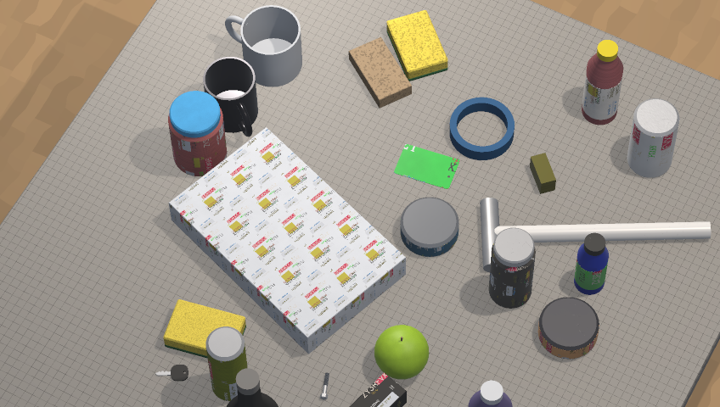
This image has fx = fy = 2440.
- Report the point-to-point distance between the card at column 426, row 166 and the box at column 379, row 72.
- The distance is about 0.17 metres.
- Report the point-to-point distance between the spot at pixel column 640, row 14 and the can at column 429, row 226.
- 1.19 metres
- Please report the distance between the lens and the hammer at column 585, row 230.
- That's 3.53 metres.
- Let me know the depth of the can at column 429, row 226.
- Around 3.52 metres.
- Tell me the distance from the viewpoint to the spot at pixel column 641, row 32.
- Roughly 4.54 metres from the viewpoint.
